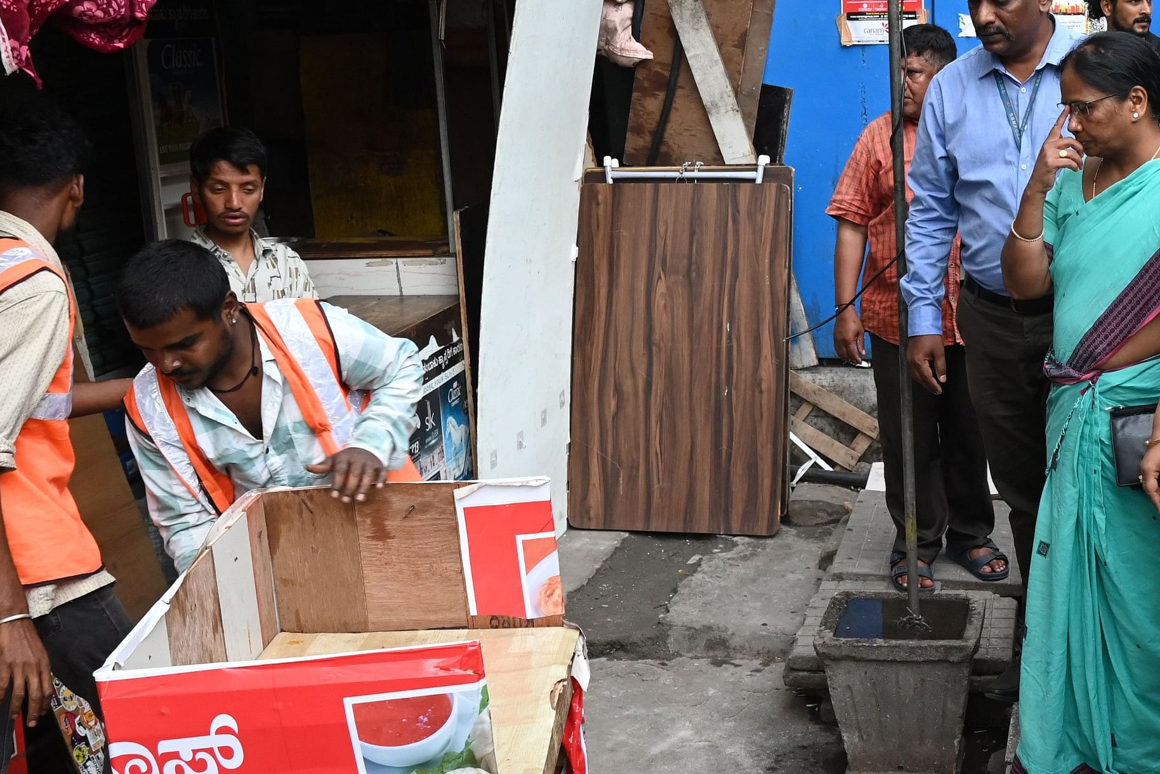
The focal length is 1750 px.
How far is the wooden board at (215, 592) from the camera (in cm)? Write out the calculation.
Endpoints: (243, 501), (243, 661)
True size ≈ 27.8 cm
Apparent size = 661 - 501 = 160 px
Distance from the camera = focal length * true size / apparent size = 1750 * 27.8 / 160 = 304.1 cm
